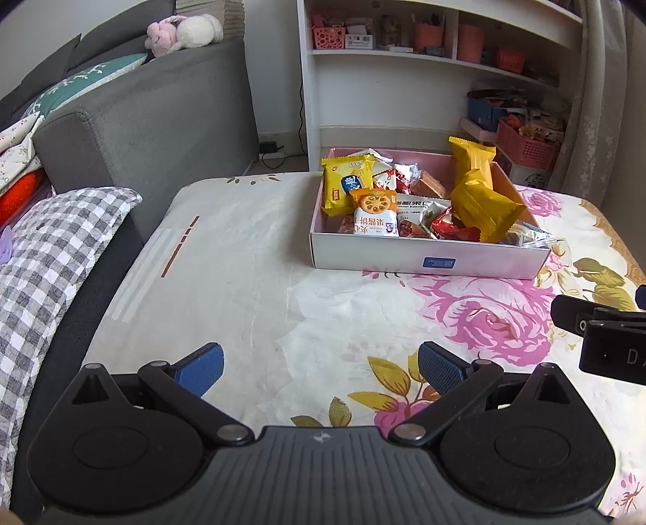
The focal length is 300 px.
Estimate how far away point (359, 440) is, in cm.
5.8
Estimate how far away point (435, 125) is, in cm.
112.7
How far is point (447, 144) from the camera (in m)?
1.17
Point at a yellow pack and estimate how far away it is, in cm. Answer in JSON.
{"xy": [472, 155], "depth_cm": 34.2}
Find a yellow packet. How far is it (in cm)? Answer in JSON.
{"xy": [344, 174], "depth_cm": 33.2}
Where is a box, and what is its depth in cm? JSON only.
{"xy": [353, 40], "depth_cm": 78.8}
